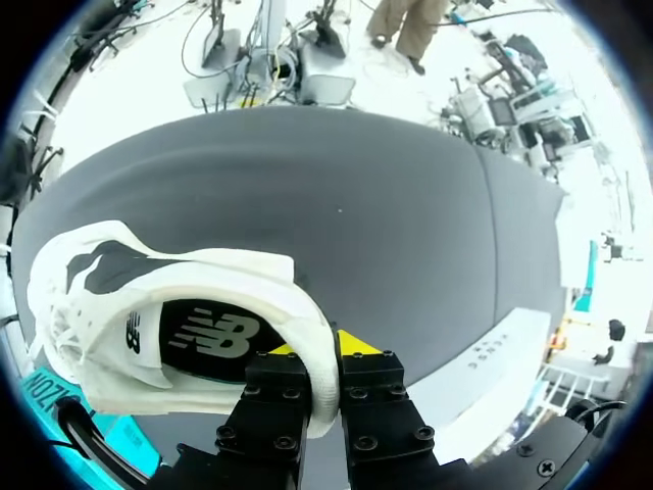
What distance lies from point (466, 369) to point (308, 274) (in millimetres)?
292

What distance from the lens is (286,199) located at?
22.4 centimetres

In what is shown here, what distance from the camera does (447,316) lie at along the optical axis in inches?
11.19

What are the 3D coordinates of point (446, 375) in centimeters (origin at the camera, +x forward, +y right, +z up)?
(26.0, 18.8, -19.6)

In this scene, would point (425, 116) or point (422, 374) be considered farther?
point (425, 116)

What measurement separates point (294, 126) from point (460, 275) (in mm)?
319

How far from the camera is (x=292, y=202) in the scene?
0.226 metres

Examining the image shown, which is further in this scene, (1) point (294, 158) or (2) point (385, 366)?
(1) point (294, 158)

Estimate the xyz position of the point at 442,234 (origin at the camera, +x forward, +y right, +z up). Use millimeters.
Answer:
(280, 167, 24)

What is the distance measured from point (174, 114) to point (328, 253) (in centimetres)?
123.6

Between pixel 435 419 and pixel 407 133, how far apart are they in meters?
0.398

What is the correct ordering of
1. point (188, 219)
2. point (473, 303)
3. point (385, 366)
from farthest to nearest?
point (473, 303) → point (188, 219) → point (385, 366)

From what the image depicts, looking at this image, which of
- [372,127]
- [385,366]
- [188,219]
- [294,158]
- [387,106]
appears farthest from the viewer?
[387,106]

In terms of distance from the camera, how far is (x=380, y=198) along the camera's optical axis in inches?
9.98

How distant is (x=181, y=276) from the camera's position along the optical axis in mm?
76

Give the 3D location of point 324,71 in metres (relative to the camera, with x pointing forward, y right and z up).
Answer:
(0.687, -0.009, 0.762)

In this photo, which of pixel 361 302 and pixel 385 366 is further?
pixel 361 302

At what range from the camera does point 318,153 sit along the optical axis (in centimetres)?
23.4

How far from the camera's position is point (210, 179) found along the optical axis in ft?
0.663

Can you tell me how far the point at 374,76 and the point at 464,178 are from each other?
136.2 centimetres

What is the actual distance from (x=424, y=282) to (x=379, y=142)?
19.8 centimetres

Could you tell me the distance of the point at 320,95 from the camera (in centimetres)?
82.9

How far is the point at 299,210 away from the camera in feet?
0.747
